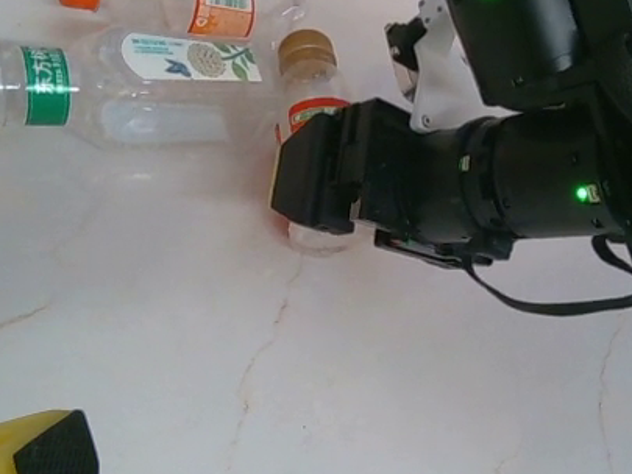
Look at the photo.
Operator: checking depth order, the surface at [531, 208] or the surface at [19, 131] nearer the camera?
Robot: the surface at [531, 208]
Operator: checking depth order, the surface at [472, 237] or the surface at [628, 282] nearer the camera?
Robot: the surface at [472, 237]
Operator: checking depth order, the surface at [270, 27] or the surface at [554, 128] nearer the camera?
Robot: the surface at [554, 128]
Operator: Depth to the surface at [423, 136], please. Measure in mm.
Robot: around 300 millimeters
